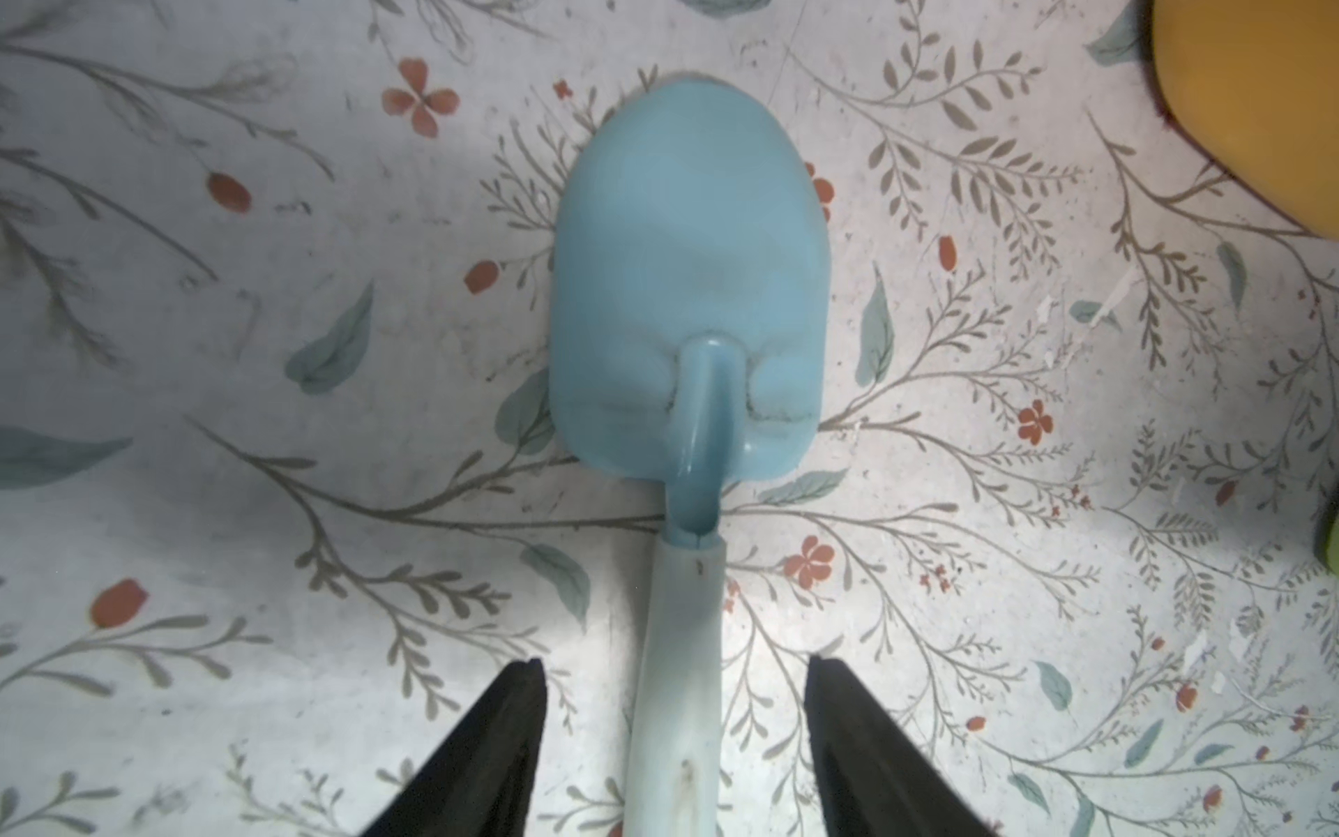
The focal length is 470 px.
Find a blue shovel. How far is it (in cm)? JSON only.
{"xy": [690, 251], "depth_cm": 10.7}
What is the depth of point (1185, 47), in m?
0.13
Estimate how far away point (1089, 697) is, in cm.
17.5
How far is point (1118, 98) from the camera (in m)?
0.14
